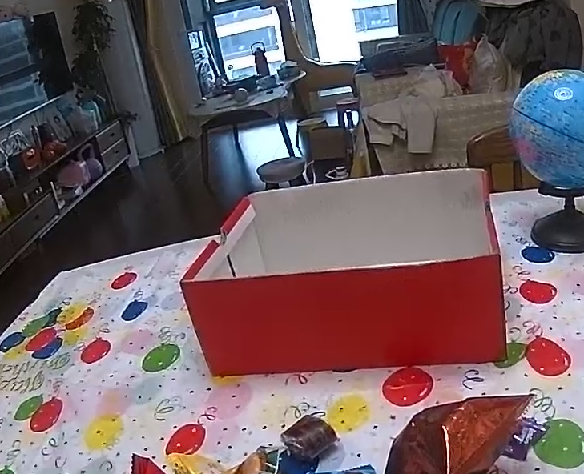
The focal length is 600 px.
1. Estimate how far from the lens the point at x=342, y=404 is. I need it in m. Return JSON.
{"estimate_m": 0.49}
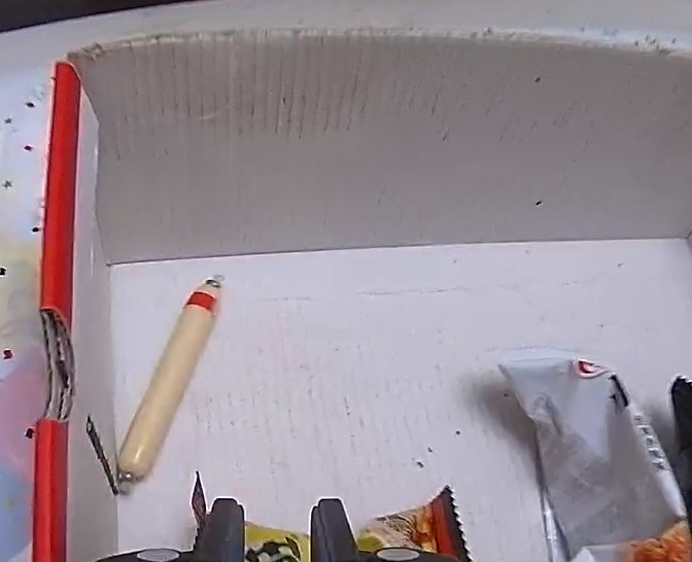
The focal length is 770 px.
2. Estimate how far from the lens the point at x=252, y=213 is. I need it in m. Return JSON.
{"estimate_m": 0.30}
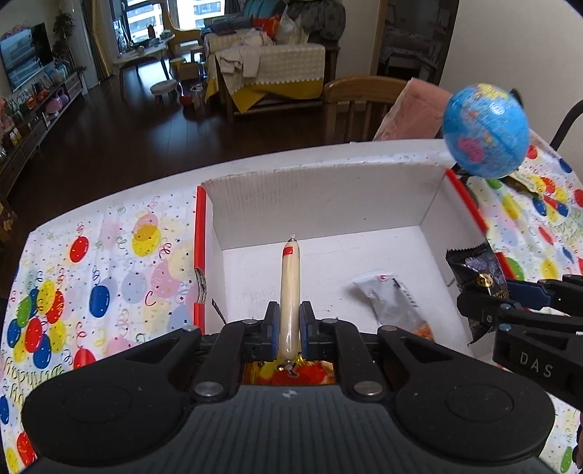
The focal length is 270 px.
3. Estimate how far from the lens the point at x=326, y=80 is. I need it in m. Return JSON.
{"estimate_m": 1.75}
